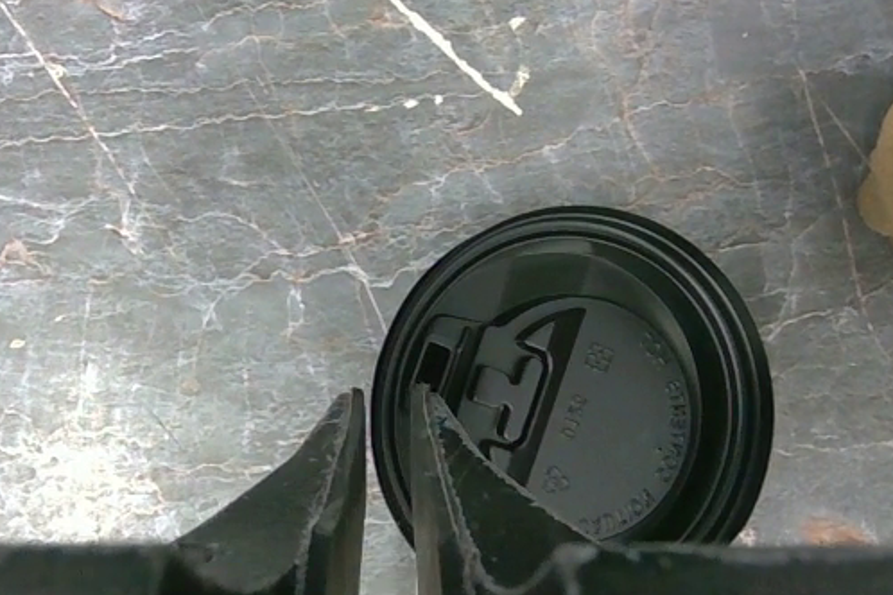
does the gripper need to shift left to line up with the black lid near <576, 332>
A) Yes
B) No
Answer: B
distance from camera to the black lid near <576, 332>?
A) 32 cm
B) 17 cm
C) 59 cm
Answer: B
